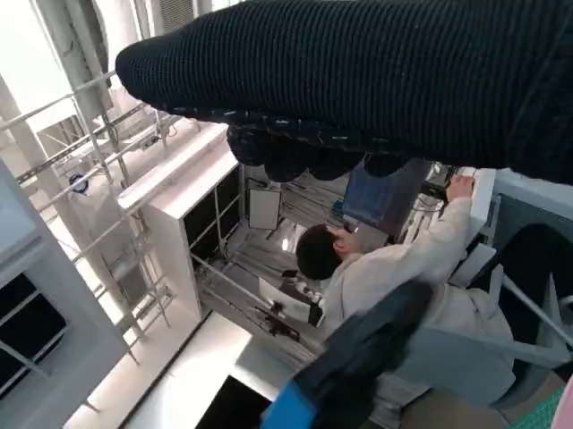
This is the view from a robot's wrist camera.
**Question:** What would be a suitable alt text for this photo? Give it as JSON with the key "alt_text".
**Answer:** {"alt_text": "Tilted view of a cluttered indoor workspace with metal rails, a dark-haired person in a pale top, and a dark ribbed shape across the top"}

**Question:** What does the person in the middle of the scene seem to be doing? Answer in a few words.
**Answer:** Working at a cluttered bench

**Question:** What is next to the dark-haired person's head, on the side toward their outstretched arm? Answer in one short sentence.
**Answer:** A bluish, see-through bin-like object is next to the person's head.

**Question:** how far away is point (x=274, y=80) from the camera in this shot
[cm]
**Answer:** Approximately 6.8cm

